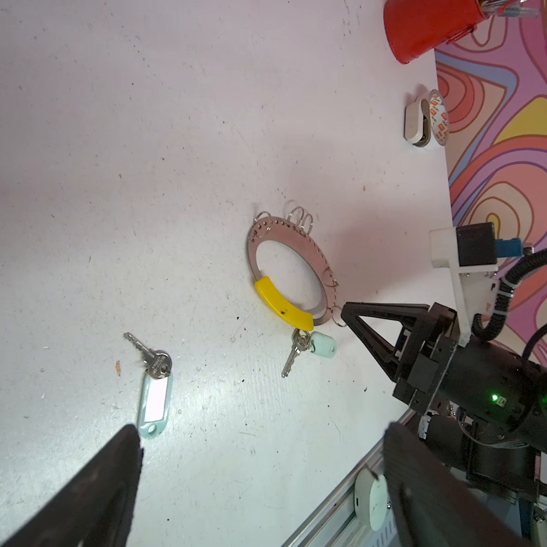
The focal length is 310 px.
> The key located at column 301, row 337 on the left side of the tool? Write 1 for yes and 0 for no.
0
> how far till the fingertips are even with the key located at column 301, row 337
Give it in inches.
Estimated 7.8 inches.
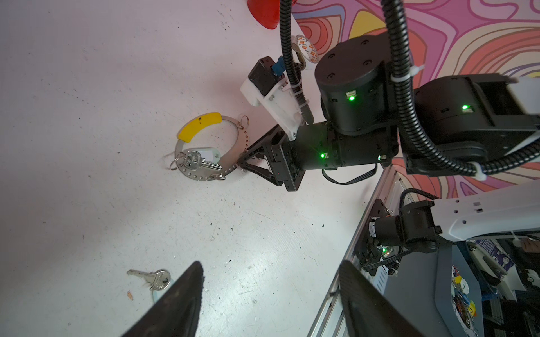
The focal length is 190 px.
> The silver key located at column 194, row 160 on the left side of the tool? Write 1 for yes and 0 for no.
1
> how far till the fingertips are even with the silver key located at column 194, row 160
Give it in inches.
Estimated 7.4 inches.
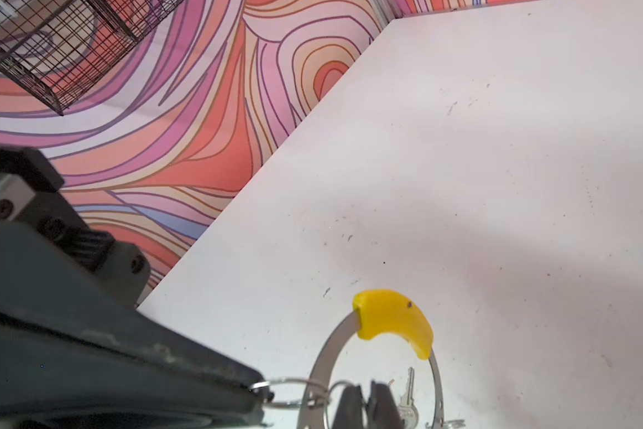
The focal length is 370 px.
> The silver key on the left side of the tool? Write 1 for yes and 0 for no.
0
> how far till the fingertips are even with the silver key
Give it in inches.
Estimated 4.5 inches.
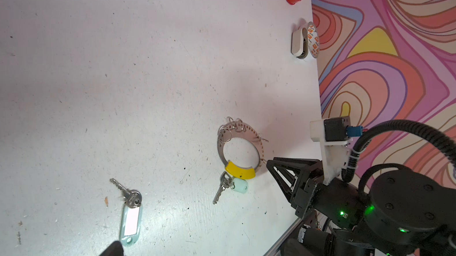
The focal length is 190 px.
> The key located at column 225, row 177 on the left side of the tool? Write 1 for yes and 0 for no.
0
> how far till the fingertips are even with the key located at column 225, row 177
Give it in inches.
Estimated 8.0 inches.
